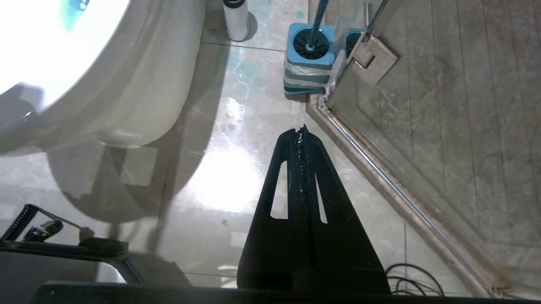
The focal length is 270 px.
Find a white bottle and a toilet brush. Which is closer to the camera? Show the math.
White bottle: at (236, 19), depth ≈ 67.7 cm
Toilet brush: at (318, 19), depth ≈ 50.5 cm
Depths: 50.5 < 67.7
Closer to the camera: toilet brush
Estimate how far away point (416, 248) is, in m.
0.660
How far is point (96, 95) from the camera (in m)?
0.325
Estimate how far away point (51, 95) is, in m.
0.278
